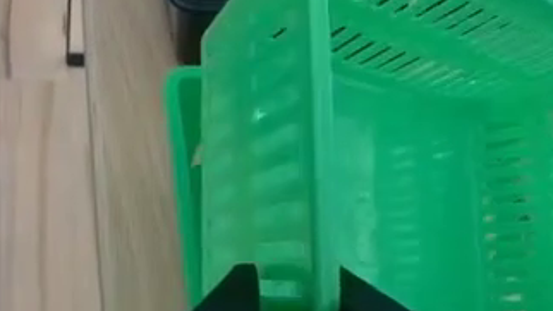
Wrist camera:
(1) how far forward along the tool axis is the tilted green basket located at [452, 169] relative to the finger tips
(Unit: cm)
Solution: Something like 11.1 cm.
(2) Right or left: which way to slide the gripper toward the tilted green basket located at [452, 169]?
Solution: Right.
